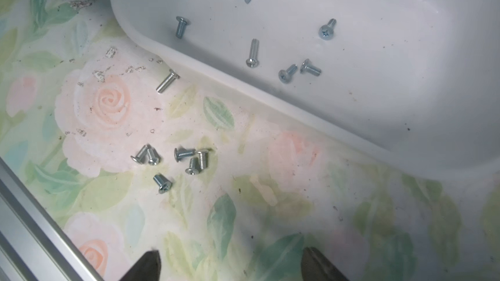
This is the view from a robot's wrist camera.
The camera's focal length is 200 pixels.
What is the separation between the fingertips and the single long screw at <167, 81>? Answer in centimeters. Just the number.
14.7
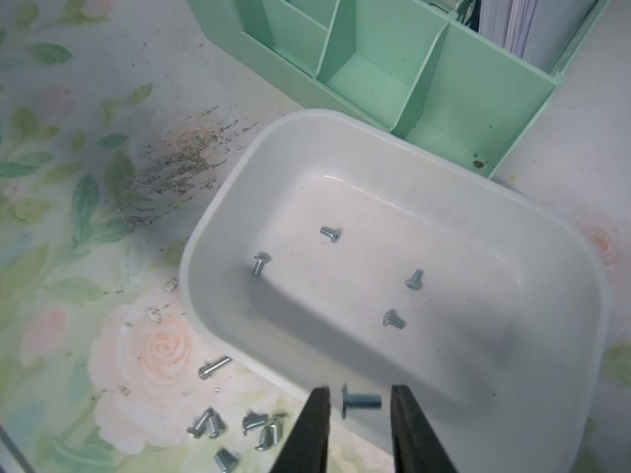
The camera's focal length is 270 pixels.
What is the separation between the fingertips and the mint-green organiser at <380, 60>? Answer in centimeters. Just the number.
25.4
